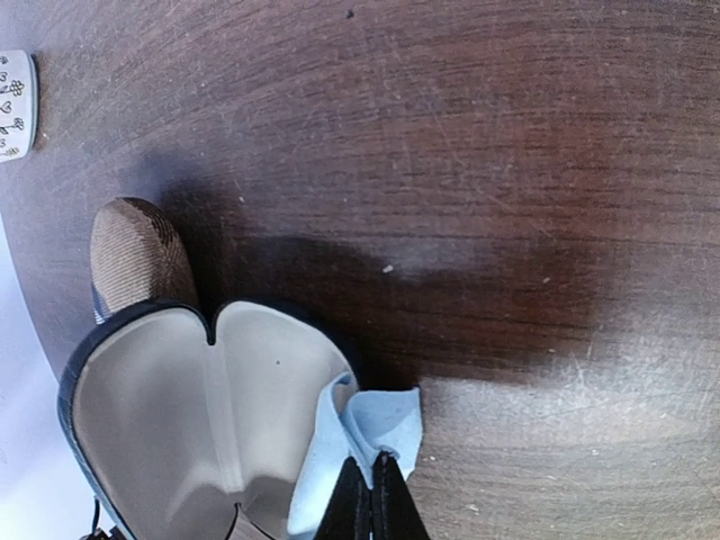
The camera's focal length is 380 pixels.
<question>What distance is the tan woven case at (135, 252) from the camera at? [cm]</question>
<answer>11.5 centimeters or so.</answer>
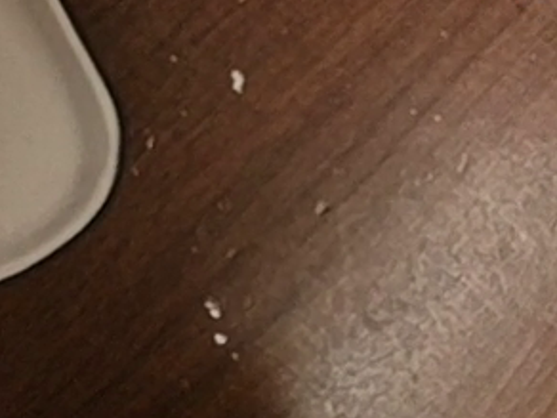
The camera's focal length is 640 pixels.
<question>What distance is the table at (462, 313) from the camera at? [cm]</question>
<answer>14.8 centimeters or so.</answer>
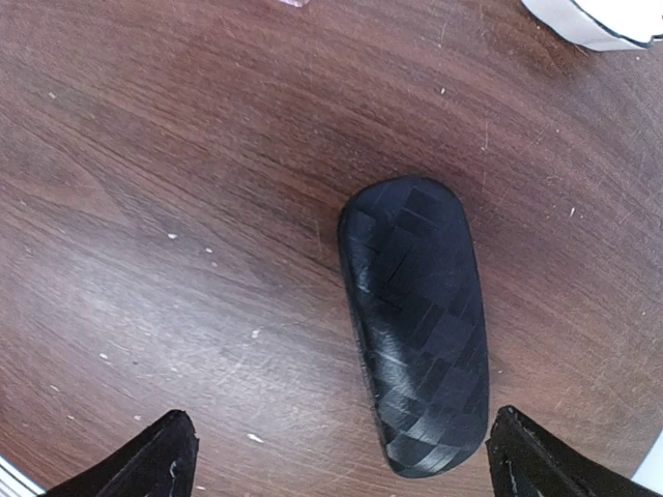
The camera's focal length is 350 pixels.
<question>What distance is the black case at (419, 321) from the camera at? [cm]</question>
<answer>14.2 centimeters or so.</answer>
